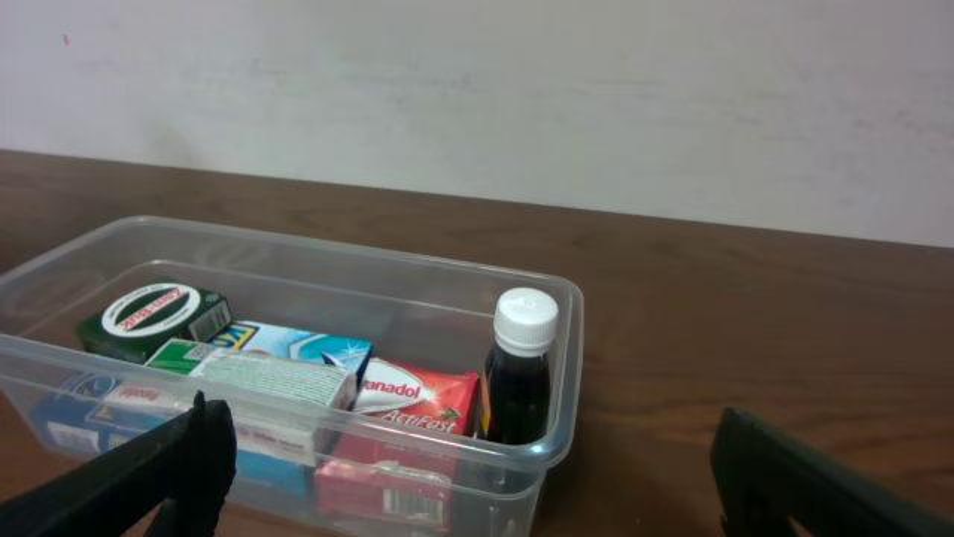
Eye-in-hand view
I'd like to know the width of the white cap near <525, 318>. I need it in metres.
Roughly 0.028 m.
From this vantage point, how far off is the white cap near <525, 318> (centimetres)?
Roughly 22.4 cm.
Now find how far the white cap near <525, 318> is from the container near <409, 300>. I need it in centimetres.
Roughly 12.0 cm.
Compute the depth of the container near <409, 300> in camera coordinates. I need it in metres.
Roughly 0.324 m.
